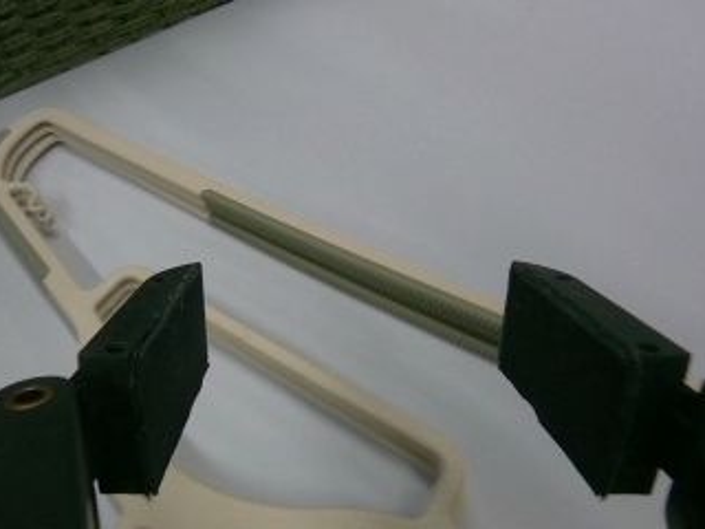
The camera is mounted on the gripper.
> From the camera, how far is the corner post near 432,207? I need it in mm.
not in the image
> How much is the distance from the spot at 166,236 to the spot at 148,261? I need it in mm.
16
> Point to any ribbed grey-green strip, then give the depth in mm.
342,265, 210 mm
